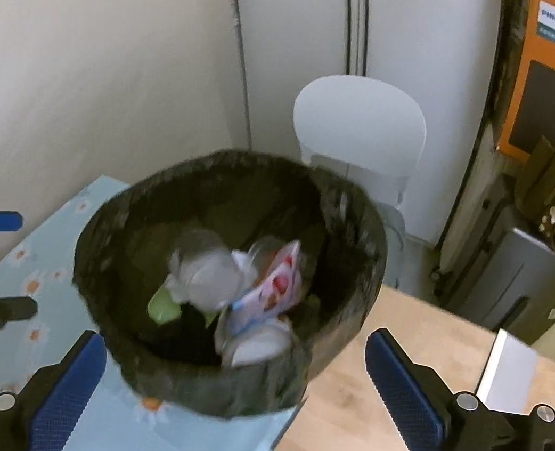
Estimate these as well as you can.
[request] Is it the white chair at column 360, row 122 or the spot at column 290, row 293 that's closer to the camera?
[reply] The spot at column 290, row 293.
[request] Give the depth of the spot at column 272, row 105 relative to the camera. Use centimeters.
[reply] 140.3 cm.
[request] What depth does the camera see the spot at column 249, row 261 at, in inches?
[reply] 14.7 in.
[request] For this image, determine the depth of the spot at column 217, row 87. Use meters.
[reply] 0.980 m.
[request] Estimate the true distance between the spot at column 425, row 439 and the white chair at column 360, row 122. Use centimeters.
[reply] 93.1 cm.
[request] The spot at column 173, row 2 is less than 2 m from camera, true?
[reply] Yes.
